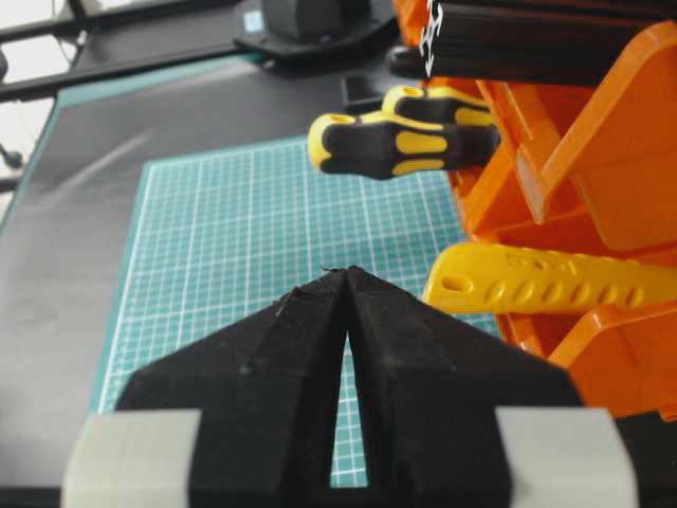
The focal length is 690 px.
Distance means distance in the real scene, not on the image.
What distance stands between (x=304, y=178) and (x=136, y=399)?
0.53 m

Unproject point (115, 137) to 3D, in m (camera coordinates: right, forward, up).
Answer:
(-0.218, 0.685, 0.127)

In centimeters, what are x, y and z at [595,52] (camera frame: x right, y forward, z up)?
(7.4, 19.5, 6.0)

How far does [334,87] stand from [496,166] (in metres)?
0.43

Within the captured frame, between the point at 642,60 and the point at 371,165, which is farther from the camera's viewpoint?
the point at 371,165

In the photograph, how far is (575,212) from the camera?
295 millimetres

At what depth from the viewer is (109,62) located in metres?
0.78

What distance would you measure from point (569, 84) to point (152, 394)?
16.6 cm

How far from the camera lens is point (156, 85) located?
742mm

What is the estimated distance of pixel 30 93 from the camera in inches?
30.44

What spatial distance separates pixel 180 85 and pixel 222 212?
0.739 feet

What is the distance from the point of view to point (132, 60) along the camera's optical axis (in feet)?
2.54

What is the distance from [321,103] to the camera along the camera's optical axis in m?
0.68

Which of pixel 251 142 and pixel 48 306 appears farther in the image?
pixel 251 142

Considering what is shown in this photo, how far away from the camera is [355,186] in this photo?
1.903ft

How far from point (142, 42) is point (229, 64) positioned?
146mm

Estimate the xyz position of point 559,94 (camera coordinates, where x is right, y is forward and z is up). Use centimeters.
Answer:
(7.1, 21.6, 5.3)

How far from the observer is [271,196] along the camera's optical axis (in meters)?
0.59

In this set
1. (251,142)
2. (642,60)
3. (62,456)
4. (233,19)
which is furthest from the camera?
(233,19)

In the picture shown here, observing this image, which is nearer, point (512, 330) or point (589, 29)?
point (589, 29)

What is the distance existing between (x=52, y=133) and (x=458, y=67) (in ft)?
1.99

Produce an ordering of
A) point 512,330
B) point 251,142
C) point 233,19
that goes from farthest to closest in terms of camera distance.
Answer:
point 233,19
point 251,142
point 512,330

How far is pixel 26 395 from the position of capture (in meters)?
0.48
